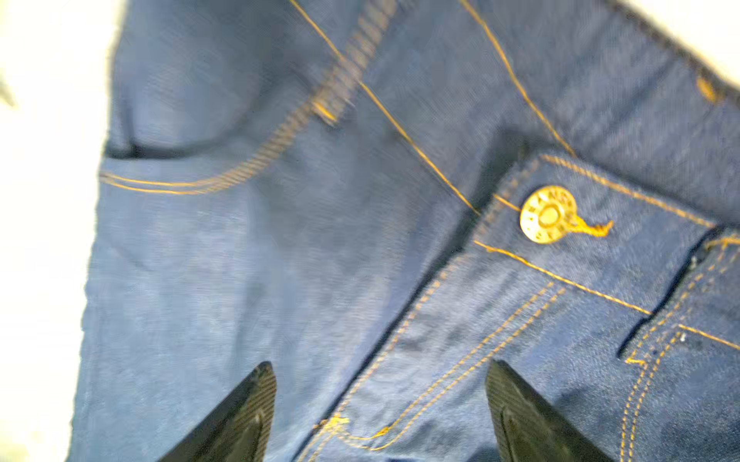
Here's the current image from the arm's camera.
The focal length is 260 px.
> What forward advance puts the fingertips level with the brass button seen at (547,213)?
35 millimetres.
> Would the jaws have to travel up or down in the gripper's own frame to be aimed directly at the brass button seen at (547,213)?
Up.
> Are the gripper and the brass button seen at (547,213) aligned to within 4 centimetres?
No.
